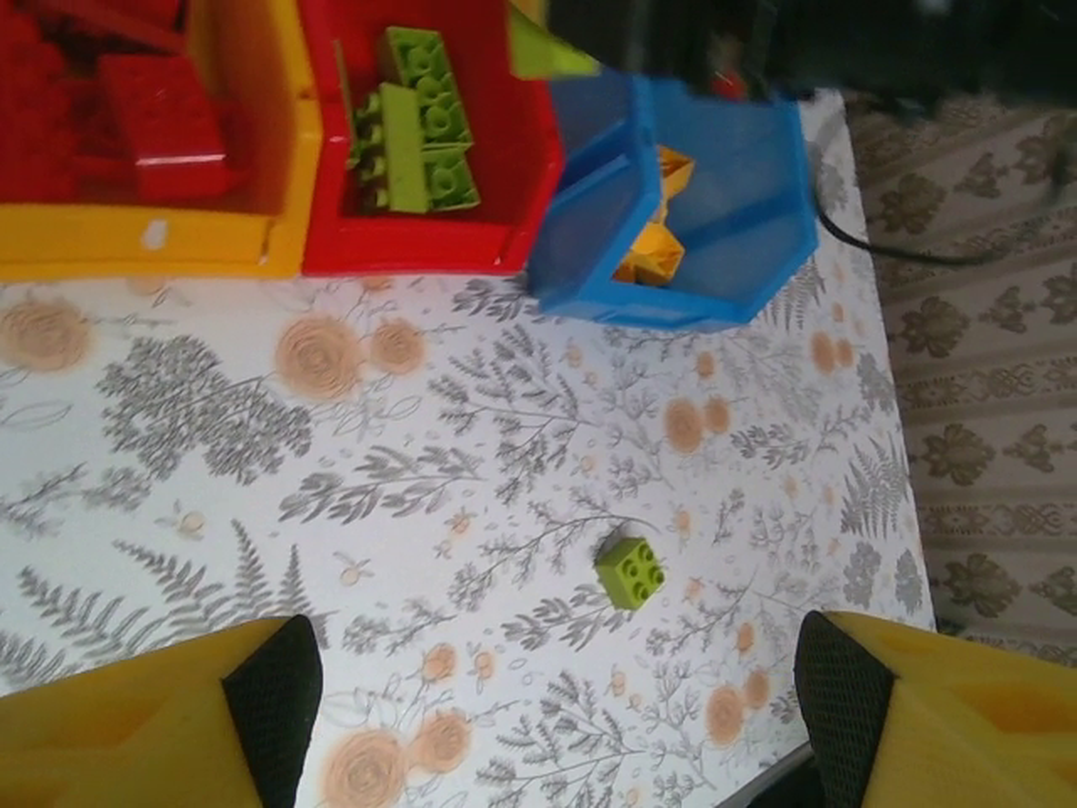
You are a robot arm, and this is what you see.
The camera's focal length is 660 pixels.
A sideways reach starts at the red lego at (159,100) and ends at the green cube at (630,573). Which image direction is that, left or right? right
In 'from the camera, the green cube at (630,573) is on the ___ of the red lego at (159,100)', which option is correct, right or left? right
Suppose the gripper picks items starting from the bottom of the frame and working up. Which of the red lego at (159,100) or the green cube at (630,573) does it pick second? the red lego
